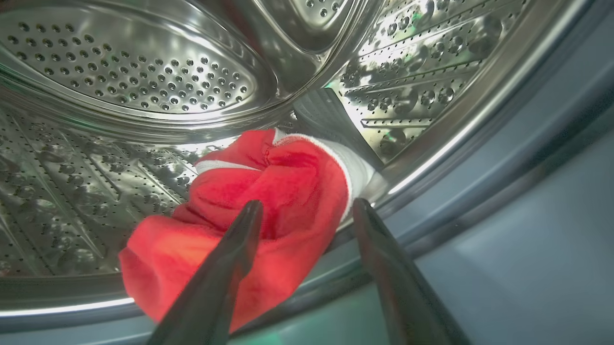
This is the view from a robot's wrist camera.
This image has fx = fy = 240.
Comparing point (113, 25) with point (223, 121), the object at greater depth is point (223, 121).
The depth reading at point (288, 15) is 267 millimeters.
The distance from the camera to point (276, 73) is 321 millimeters.
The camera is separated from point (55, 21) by 213 millimeters.
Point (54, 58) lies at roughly 239 millimeters from the camera.
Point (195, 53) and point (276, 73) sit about 103 millimeters from each other.
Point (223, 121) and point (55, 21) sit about 194 millimeters from each other.
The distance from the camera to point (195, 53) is 279 millimeters.
